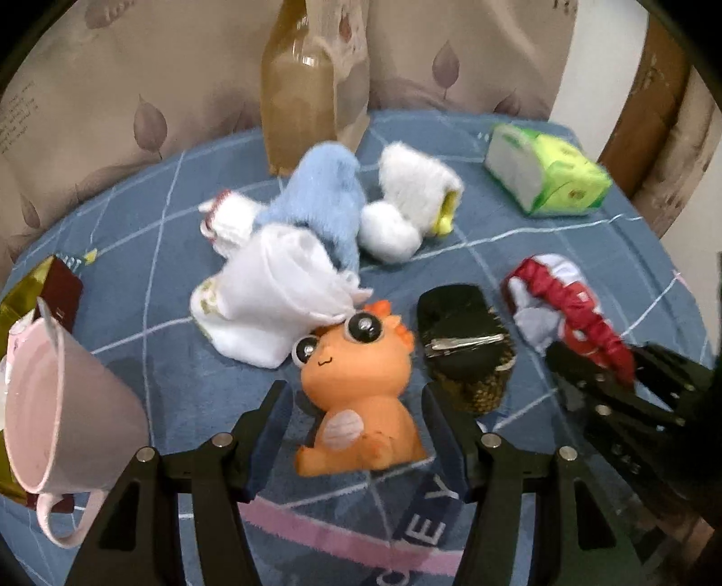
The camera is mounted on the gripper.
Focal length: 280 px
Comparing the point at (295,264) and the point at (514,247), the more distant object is the point at (514,247).
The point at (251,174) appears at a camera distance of 24.7 cm.
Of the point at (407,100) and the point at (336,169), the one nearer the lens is the point at (336,169).
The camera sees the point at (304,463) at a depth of 9.7 cm.
